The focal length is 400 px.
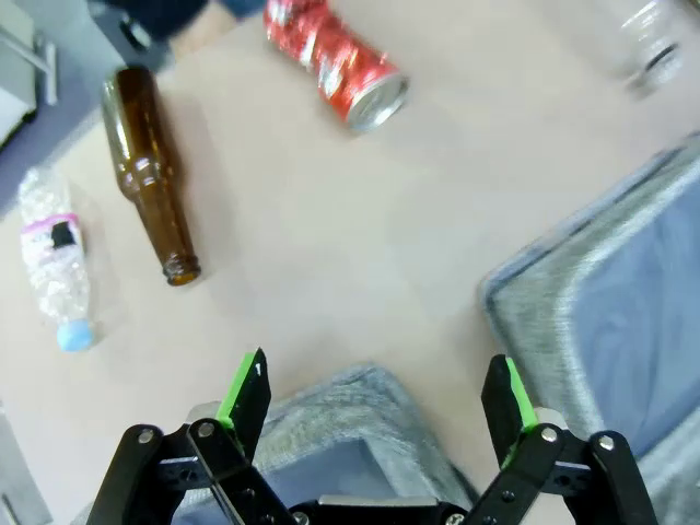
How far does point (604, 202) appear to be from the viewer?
0.873ft

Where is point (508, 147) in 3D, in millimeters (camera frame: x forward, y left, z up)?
(275, -127, 95)

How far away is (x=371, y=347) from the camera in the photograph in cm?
25.2

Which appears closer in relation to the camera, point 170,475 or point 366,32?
point 170,475

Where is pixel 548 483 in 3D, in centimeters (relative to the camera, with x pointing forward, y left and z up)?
(8.7, -5.7, -5.8)

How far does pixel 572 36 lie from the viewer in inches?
11.99

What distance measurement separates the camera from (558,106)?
28.5 cm

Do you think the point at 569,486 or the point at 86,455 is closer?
the point at 569,486

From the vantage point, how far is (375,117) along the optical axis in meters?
0.28

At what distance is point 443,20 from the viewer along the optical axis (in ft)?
0.98

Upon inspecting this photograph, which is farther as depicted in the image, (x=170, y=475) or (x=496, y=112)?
(x=496, y=112)

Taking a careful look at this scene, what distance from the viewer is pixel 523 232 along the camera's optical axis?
262 mm

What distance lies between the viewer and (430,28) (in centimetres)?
29.5

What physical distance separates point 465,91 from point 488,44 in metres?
0.07

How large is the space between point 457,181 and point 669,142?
255 mm

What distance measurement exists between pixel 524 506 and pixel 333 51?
0.29 metres

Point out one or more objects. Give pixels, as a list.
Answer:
- crushed plastic bottle (55, 258)
- red can (334, 60)

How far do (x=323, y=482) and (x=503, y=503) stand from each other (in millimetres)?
204
